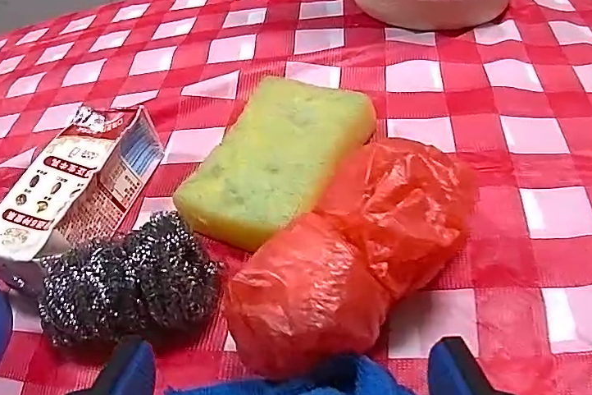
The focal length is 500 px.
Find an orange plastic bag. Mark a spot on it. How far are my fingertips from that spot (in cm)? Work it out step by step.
Where the fingertips would meet: at (292, 351), depth ≈ 12.9 cm
Orange plastic bag: at (317, 290), depth ≈ 14.4 cm
Forward = object depth − fingertip depth = 14.4 − 12.9 = 1.5 cm
Right of the fingertips ≈ 0.7 cm
Down from the fingertips ≈ -1.4 cm
Straight-line distance = √(forward² + right² + down²) = √(1.5² + 0.7² + (-1.4)²) = 2.2 cm
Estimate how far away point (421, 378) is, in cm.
17.0
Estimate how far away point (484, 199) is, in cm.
22.0
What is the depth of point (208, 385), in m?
0.177
